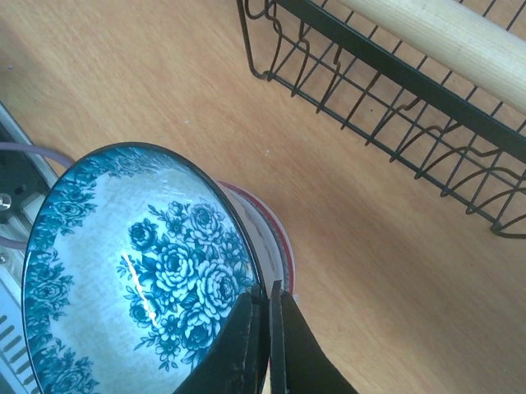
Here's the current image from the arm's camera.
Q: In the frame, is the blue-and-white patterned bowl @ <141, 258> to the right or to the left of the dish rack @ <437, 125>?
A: Left
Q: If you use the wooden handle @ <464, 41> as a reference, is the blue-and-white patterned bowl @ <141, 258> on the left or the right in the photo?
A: Left
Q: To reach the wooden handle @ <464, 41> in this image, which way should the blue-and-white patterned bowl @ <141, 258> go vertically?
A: Up
